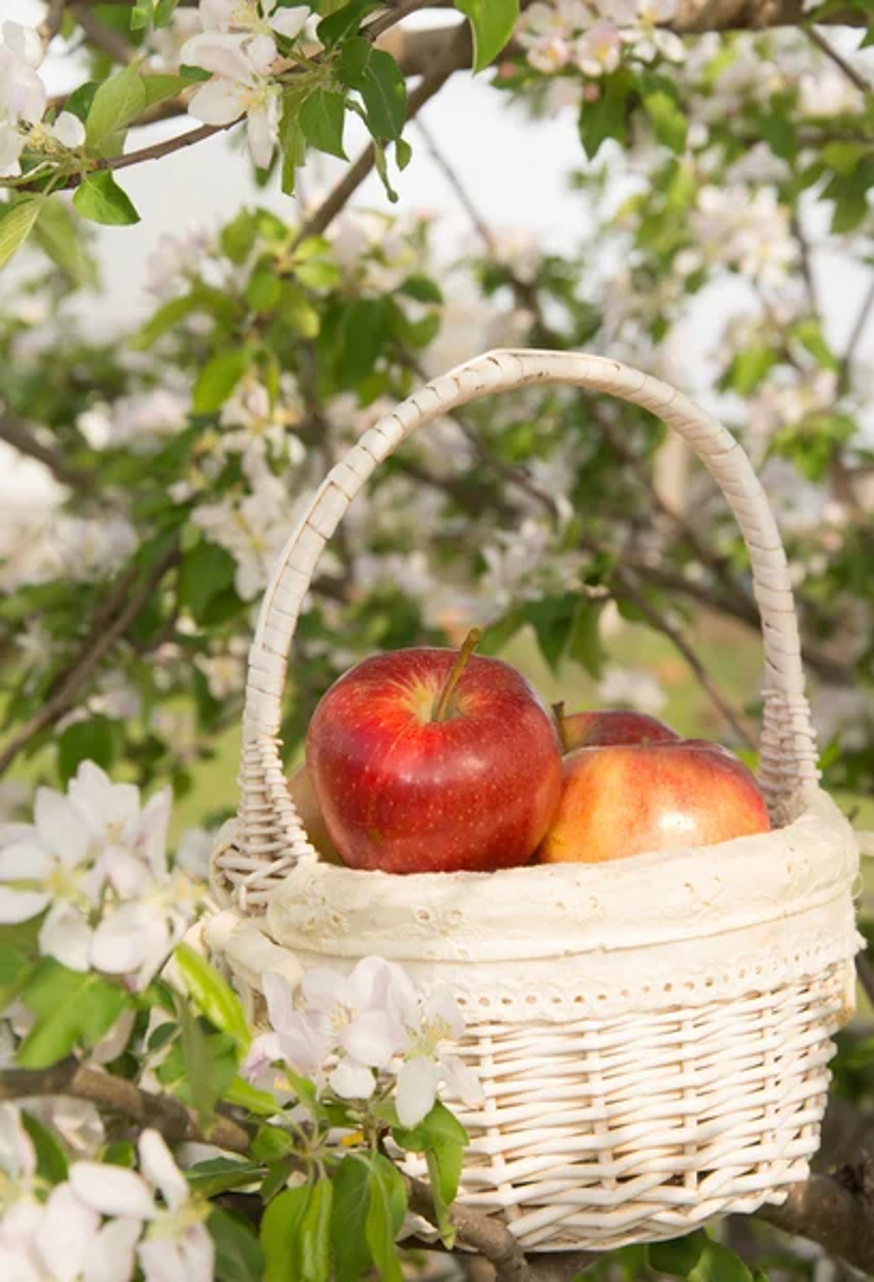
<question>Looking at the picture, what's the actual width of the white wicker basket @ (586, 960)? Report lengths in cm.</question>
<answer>roughly 18.4 cm</answer>
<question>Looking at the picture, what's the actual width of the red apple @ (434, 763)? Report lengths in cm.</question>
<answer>roughly 7.7 cm</answer>
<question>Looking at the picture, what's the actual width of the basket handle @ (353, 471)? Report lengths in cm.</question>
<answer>roughly 17.5 cm</answer>
